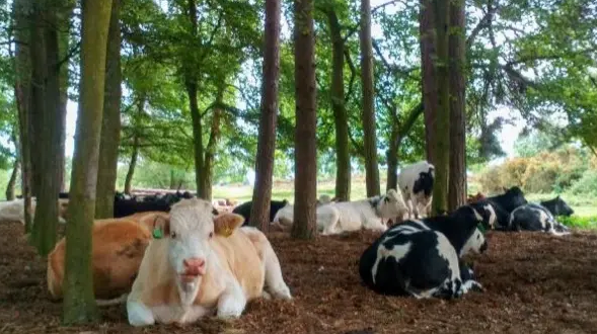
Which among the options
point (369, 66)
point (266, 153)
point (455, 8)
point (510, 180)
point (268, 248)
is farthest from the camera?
point (510, 180)

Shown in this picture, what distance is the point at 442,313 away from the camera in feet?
20.7

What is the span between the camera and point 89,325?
18.4 feet

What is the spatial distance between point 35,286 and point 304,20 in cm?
607

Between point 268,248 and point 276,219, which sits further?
point 276,219

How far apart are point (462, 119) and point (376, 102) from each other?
10.1 meters

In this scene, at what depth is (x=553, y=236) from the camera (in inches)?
534

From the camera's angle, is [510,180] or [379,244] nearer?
[379,244]

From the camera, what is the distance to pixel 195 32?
1575cm

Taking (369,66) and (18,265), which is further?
(369,66)

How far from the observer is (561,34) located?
10892mm

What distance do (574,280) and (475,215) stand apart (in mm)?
1634

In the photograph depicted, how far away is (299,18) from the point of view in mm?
11037

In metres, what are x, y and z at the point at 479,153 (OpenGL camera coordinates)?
(5.40, 0.41, -20.65)

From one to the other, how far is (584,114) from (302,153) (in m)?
9.74

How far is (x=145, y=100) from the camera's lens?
24.5 m

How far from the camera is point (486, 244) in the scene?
31.0 feet

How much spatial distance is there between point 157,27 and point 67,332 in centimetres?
844

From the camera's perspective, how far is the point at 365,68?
1656 cm

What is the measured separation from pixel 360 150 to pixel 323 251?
13.6m

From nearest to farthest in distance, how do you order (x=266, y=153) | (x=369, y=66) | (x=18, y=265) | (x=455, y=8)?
(x=18, y=265) → (x=266, y=153) → (x=455, y=8) → (x=369, y=66)

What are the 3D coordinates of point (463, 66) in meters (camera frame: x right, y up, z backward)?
(2.44, 1.49, -10.25)

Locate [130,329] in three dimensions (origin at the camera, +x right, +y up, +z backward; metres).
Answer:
(-1.33, -1.29, -5.52)
